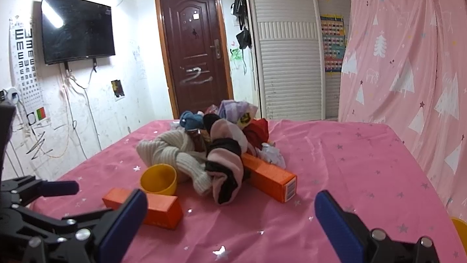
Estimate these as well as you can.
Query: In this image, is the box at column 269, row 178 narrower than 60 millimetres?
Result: Yes.
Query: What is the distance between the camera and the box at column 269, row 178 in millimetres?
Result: 196
